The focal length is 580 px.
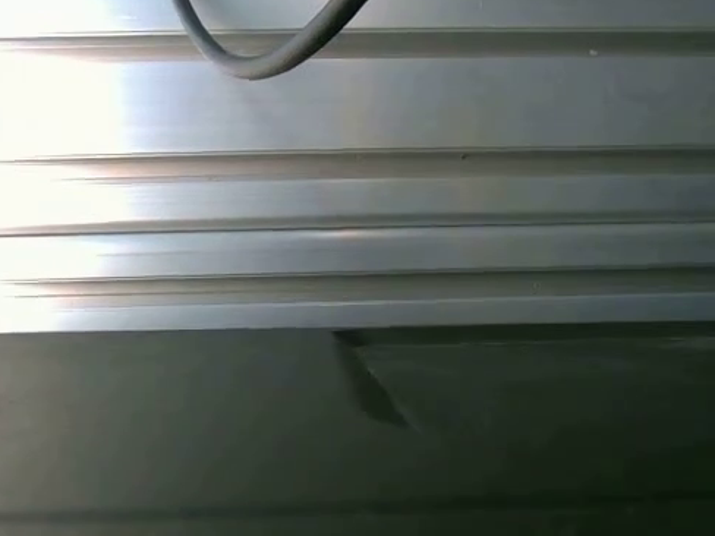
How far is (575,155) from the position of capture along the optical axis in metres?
0.21

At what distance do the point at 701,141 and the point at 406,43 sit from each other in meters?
0.11

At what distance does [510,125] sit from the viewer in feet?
0.67

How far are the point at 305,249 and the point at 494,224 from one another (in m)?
0.07

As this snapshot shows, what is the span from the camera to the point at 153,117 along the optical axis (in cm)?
19.8

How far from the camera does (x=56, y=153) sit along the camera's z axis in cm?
19.7

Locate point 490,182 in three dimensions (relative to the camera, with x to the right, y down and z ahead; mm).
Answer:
(47, -30, 210)

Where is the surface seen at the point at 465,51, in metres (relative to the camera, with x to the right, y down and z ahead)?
(0.036, -0.073, 0.202)

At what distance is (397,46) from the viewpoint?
0.658 feet

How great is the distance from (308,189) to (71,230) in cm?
8.6

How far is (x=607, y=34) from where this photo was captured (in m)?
0.20

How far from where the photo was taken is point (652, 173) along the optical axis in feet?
0.70

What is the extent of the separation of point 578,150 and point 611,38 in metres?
0.04

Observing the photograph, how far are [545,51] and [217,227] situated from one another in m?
0.13

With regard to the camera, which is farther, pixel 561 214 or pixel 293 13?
pixel 561 214

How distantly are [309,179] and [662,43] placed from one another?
129 mm

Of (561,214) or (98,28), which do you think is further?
(561,214)

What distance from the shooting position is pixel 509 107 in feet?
0.67

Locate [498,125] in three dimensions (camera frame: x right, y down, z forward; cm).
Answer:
(4.9, -4.9, 20.5)

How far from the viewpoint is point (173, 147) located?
0.20 m
